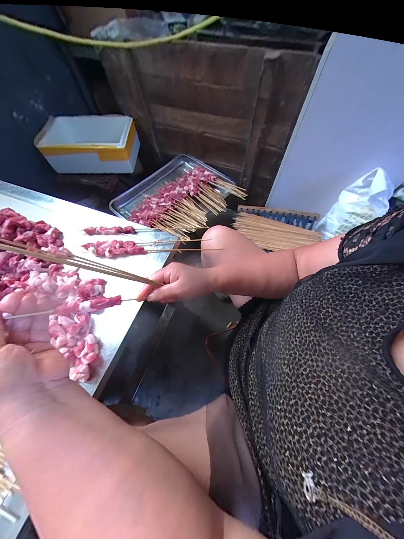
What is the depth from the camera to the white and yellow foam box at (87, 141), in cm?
72.9
